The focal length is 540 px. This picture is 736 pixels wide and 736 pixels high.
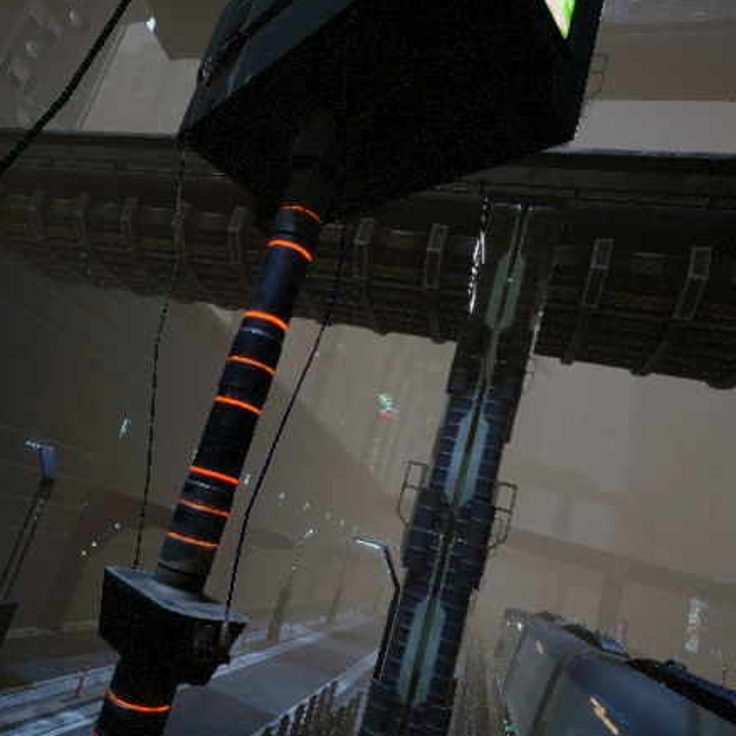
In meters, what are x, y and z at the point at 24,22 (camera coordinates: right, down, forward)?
(-14.82, -14.68, 23.07)

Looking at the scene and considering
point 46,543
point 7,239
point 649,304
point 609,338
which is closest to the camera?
point 649,304

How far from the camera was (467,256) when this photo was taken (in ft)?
31.8

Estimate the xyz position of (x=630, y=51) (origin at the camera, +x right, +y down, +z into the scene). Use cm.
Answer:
(1706, -2063, 3926)

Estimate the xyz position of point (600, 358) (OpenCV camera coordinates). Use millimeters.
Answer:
(4420, -109, 10892)

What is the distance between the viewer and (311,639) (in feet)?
92.4

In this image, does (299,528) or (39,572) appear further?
(299,528)

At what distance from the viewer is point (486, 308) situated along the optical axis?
9599mm

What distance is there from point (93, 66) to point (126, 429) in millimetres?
21661

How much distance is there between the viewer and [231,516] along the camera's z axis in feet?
94.9

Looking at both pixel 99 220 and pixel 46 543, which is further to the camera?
pixel 46 543

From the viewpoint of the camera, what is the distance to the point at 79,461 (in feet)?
56.3

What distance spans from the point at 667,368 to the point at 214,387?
19081 mm

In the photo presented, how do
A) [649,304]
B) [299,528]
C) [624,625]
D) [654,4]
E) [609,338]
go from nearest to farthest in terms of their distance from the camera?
[649,304] < [609,338] < [299,528] < [654,4] < [624,625]

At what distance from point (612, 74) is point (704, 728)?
4816 cm

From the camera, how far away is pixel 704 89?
40686 millimetres

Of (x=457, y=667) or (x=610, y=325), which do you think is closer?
(x=610, y=325)

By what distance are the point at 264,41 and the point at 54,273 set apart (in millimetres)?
13154

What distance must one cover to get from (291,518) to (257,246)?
31.2 meters

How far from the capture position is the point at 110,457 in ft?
62.9

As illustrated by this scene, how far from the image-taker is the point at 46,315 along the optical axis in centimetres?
1514

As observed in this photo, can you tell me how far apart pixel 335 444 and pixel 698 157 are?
3948 centimetres

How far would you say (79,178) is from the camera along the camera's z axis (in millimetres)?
11979
